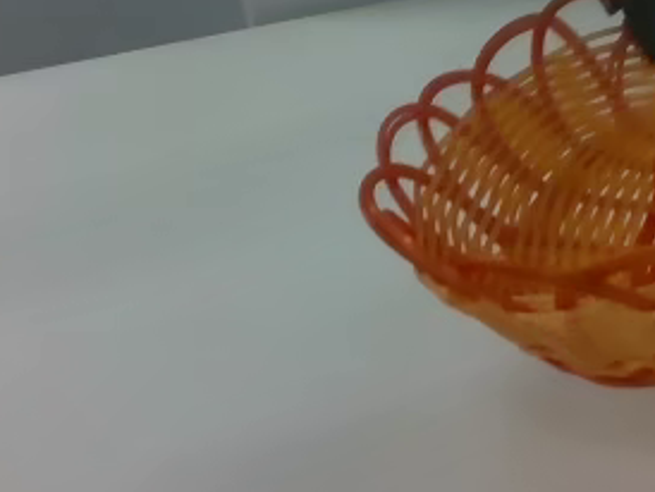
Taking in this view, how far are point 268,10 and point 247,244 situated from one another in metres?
0.32

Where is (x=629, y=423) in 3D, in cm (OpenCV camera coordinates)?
(7.8, 4.6, 37.1)

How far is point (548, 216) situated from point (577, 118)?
0.03m

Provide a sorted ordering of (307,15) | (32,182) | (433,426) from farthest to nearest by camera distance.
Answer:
(307,15) → (32,182) → (433,426)

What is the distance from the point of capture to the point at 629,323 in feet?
1.07

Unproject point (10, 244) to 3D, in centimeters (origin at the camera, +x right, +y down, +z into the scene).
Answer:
(-11.7, -0.1, 56.5)

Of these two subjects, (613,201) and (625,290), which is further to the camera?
(613,201)

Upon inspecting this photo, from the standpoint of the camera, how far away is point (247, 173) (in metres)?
0.60

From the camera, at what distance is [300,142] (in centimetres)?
62.2

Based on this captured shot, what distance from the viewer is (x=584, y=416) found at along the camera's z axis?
37.9 cm

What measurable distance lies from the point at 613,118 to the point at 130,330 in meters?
0.17

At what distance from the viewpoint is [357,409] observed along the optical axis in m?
0.41

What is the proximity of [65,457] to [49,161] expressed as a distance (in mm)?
265

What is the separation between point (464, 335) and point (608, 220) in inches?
2.51

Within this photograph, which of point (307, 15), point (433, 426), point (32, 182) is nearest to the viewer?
point (433, 426)

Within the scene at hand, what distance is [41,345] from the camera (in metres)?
0.48

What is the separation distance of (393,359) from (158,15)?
734 mm

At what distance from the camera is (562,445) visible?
369 mm

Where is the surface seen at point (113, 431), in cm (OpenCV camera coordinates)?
(-5.8, 5.1, 41.8)

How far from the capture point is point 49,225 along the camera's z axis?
0.58 meters

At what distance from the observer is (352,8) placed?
82.6 centimetres
